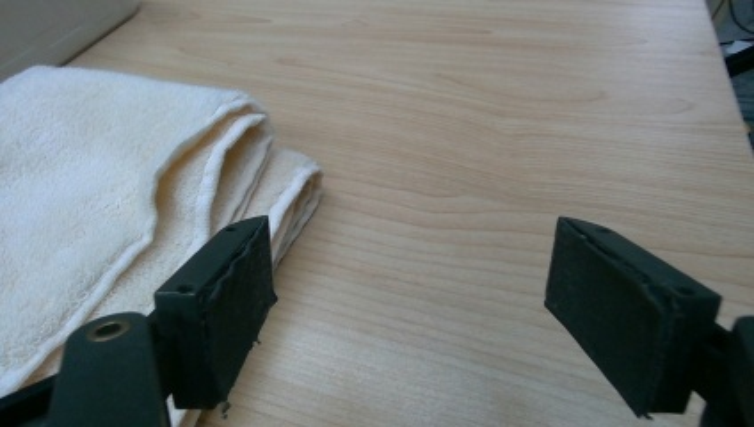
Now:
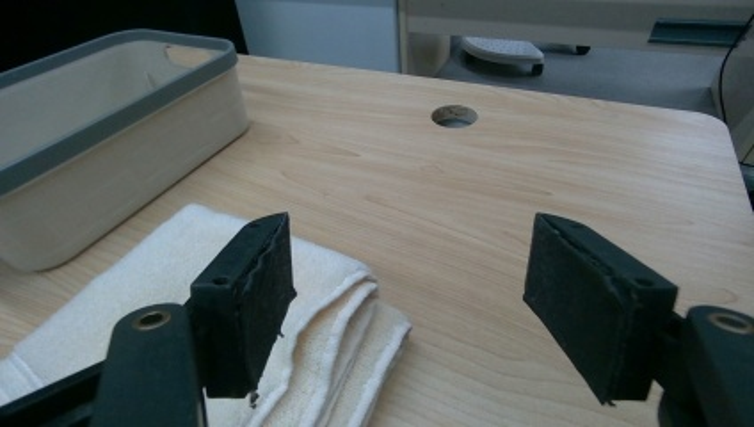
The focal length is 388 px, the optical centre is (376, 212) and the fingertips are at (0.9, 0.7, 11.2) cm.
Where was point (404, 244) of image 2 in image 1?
[321, 100]
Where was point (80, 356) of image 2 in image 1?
out of view
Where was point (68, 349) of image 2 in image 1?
out of view
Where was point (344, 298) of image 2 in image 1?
[217, 130]
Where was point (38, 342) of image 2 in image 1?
out of view
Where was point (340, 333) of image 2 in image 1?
[216, 168]
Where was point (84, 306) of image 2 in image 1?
out of view
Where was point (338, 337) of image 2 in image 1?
[214, 173]
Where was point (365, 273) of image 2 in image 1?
[247, 101]
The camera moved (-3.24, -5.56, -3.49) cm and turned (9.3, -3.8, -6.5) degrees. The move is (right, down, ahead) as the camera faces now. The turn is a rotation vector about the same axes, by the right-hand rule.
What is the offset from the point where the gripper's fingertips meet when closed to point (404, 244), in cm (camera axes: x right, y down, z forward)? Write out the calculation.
Match in image 1: (321, 100)
Lens distortion: small
Without the rotation = (321, 100) rotated by (-9.3, 3.8, 6.5) degrees = (357, 162)
Disparity in y = 162 - 244 = -82 px
Pixels from centre = 162 - 212 = -50 px
Depth = (focal length * move down - pixels from centre * move ahead) / disparity = (388 * (-5.56) - (-50) * (-3.49)) / (-82) = (-2157.28 - 174.5) / (-82) = -2331.78 / (-82) = 28.4 cm
Right of the camera = (x - centre x) * depth / focal length = (404 - 376) * 28.4 / 388 = 2.0 cm
Down from the camera = (y - centre y) * depth / focal length = (244 - 212) * 28.4 / 388 = 2.3 cm
Offset = (right, down, depth) - fingertips = (2.0, 2.3, 28.4) - (0.9, 0.7, 11.2) = (1.1, 1.6, 17.2) cm
Between the fingers? no
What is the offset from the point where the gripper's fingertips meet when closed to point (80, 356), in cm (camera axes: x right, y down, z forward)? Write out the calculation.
Match in image 1: out of view, so can't triangulate
Estimated depth: about 17.9 cm
Right of the camera: about -13.8 cm
Down from the camera: about 6.7 cm
Offset = (right, down, depth) - fingertips = (-13.8, 6.7, 17.9) - (0.9, 0.7, 11.2) = (-14.7, 6.0, 6.7) cm
Between the fingers? no
